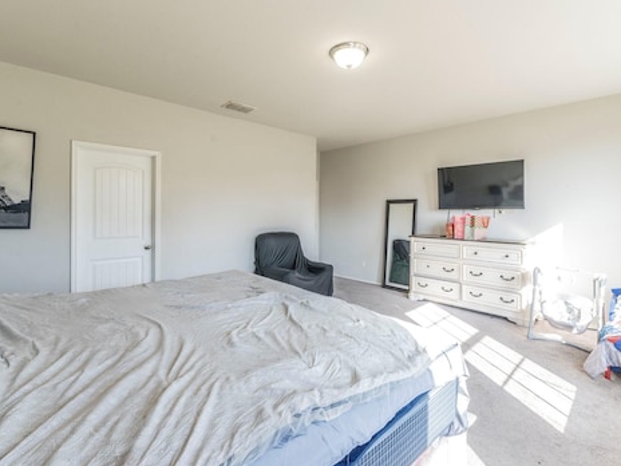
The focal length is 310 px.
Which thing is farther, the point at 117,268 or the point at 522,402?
the point at 117,268

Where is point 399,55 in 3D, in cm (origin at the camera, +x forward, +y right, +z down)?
(257, 73, -146)

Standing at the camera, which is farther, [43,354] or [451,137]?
[451,137]

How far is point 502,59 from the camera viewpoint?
8.66 feet

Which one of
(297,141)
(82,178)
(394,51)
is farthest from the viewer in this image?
(297,141)

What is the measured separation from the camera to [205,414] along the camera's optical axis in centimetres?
88

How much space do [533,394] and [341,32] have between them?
9.62 feet

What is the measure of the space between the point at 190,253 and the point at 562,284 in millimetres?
4477

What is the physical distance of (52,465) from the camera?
699 millimetres

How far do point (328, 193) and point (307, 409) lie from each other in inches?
224

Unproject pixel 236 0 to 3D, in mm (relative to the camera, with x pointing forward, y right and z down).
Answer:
(1928, -460, -1439)

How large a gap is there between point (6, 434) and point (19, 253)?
8.93ft

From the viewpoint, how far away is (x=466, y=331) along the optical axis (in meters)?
3.43

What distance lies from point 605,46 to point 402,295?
139 inches

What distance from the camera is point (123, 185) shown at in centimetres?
342

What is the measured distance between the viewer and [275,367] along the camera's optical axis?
44.7 inches

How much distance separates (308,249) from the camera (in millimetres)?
5202

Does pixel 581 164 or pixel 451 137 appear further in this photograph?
pixel 451 137

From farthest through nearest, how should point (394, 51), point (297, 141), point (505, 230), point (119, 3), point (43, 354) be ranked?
point (297, 141), point (505, 230), point (394, 51), point (119, 3), point (43, 354)

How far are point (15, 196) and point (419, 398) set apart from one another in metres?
3.49

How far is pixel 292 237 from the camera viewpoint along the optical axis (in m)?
4.66

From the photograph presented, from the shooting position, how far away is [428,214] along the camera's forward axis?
4.92 meters

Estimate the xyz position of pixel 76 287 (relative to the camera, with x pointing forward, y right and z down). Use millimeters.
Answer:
(3104, -2313, 534)
